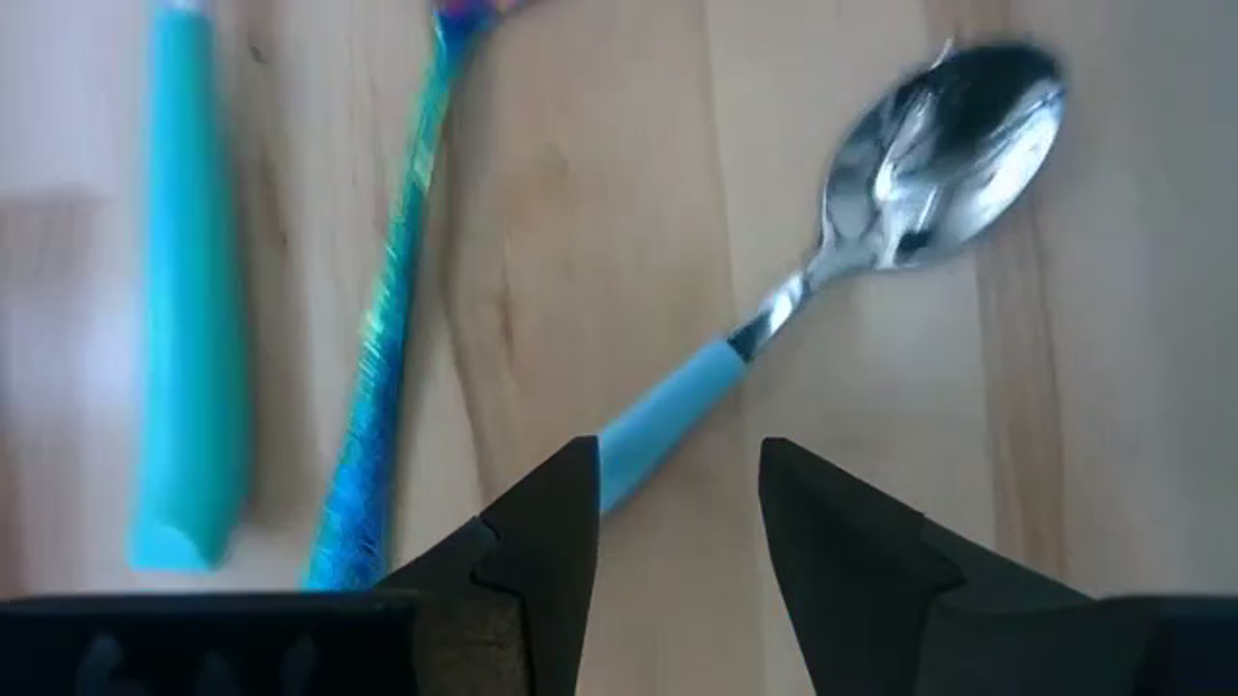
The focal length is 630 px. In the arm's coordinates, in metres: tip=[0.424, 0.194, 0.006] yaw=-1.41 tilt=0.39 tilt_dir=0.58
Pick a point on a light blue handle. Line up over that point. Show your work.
Light blue handle: pixel (670, 414)
Where the gripper would land: (686, 454)
Offset right in the image ≈ -0.003 m
Offset up in the image ≈ 0.009 m
Image right, in the arm's axes = (cos(yaw), sin(yaw)) = (cos(-1.41), sin(-1.41)) = (0.160, -0.987)
Image up, in the arm's axes = (-sin(yaw), cos(yaw)) = (0.987, 0.160)
Move = offset right × image right + offset up × image up = -0.003 × (0.160, -0.987) + 0.009 × (0.987, 0.160) = (0.008, 0.004) m
New position = tip + move = (0.424, 0.194) + (0.008, 0.004) = (0.432, 0.198) m
Distance to move = √(0.008² + 0.004²) = 0.009 m
Already lined up (within 0.02 m)? 0.009 < 0.02, so yes
